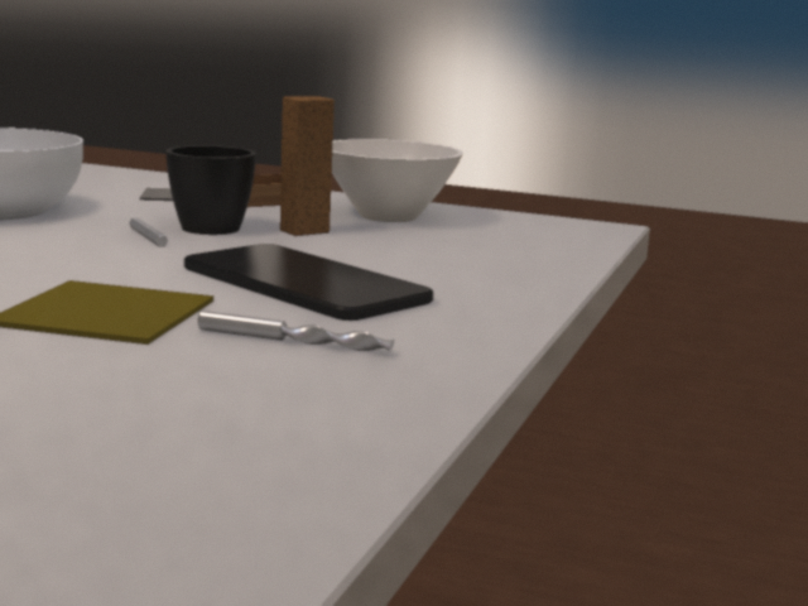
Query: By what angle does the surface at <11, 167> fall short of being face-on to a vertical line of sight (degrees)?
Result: 85 degrees
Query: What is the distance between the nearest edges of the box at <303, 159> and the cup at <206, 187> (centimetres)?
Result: 2 centimetres
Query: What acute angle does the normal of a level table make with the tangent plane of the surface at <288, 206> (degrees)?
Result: 0 degrees
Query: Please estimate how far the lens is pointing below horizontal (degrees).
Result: 15 degrees
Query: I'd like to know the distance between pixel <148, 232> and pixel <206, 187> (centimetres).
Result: 5 centimetres
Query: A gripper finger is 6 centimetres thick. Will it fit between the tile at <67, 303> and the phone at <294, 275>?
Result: no
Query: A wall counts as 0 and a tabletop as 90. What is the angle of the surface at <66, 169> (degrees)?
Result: 10 degrees
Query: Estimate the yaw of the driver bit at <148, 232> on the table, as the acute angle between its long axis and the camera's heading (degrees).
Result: 30 degrees
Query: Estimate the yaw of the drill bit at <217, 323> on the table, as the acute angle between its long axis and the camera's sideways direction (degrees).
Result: 15 degrees
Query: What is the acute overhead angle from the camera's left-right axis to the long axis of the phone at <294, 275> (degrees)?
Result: 44 degrees
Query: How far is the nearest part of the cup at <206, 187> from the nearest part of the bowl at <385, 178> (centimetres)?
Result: 7 centimetres
